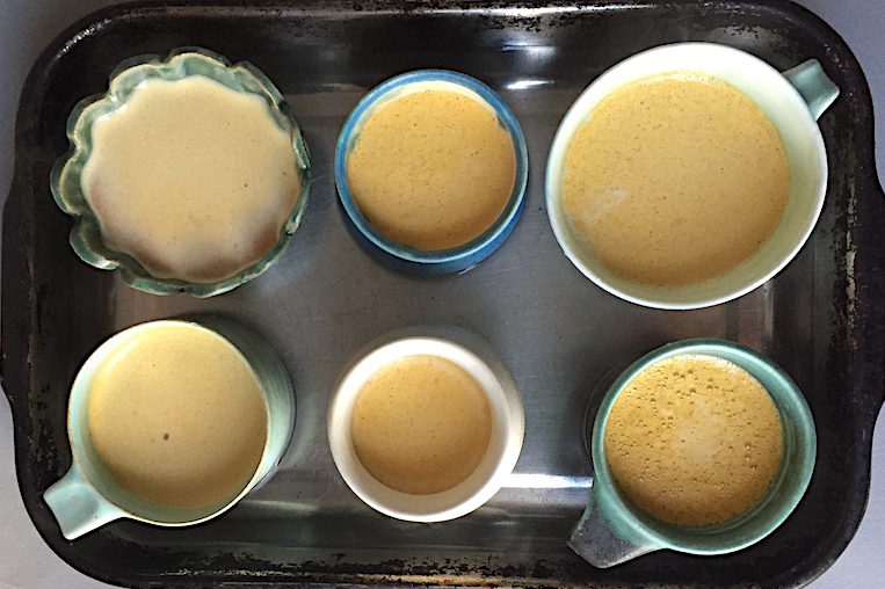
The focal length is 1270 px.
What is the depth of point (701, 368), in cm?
55.9
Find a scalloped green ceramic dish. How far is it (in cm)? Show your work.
Position in the image: (115, 101)
Edge pixels: (80, 256), (252, 66)
Apparent size = sqrt((252 - 80)^2 + (256 - 66)^2) = 256 px
True size ≈ 11.4 cm
Depth = focal length * true size / apparent size = 1270 * 11.4 / 256 = 56.6 cm
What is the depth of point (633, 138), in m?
0.553
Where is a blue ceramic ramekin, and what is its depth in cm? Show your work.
Position in the image: (440, 255)
Edge pixels: (416, 72), (442, 271)
Apparent size = sqrt((442 - 416)^2 + (271 - 72)^2) = 201 px
True size ≈ 8.9 cm
Depth = focal length * true size / apparent size = 1270 * 8.9 / 201 = 56.2 cm
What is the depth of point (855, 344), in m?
0.566
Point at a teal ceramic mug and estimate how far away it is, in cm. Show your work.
Position in the image: (96, 481)
Edge pixels: (50, 507), (280, 361)
Apparent size = sqrt((280 - 50)^2 + (507 - 361)^2) = 272 px
True size ≈ 12.0 cm
Depth = focal length * true size / apparent size = 1270 * 12.0 / 272 = 56.0 cm
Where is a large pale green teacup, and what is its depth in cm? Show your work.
Position in the image: (786, 117)
Edge pixels: (573, 263), (828, 80)
Apparent size = sqrt((828 - 573)^2 + (263 - 80)^2) = 314 px
True size ≈ 13.3 cm
Depth = focal length * true size / apparent size = 1270 * 13.3 / 314 = 53.8 cm
